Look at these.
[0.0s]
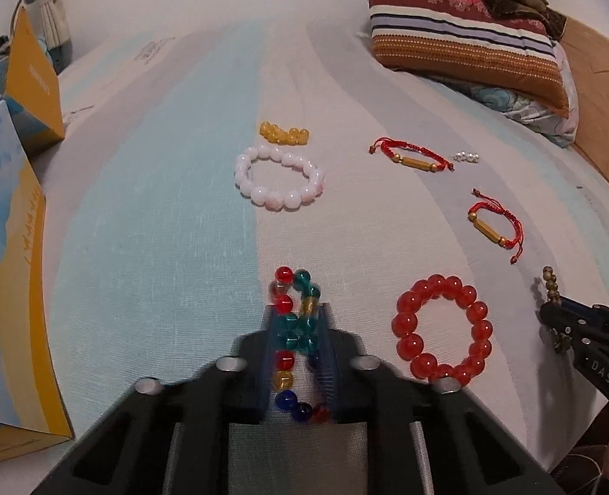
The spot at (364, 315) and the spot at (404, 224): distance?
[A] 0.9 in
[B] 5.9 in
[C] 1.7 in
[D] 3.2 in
[D]
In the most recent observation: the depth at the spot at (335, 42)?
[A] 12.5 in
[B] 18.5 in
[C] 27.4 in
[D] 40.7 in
[C]
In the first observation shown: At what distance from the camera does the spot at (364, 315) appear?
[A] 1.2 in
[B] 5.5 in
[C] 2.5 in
[B]
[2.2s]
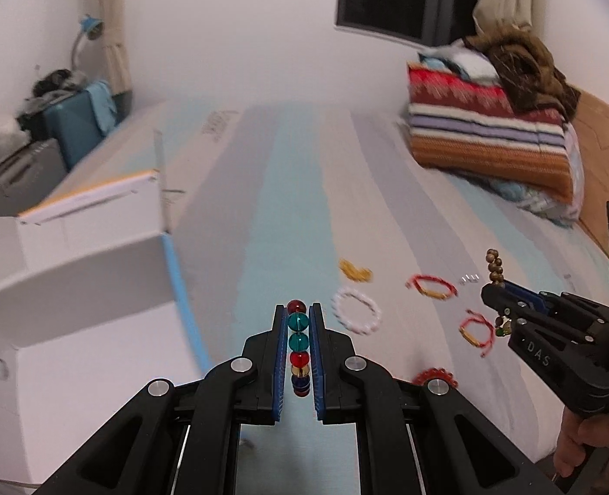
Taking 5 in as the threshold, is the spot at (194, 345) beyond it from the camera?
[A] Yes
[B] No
[A]
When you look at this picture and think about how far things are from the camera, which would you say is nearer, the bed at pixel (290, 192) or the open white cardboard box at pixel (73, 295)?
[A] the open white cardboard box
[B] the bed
[A]
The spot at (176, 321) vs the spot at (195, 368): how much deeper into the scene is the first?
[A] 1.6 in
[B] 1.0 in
[A]
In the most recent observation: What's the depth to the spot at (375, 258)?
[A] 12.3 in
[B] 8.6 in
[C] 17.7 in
[C]
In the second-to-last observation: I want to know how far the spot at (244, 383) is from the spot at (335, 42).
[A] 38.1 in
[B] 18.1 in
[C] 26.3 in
[A]
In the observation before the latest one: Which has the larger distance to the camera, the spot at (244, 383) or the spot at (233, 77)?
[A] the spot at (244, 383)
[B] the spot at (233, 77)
[B]
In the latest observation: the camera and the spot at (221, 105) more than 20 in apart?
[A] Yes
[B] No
[A]
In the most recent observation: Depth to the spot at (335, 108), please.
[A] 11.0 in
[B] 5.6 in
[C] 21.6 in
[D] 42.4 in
[D]
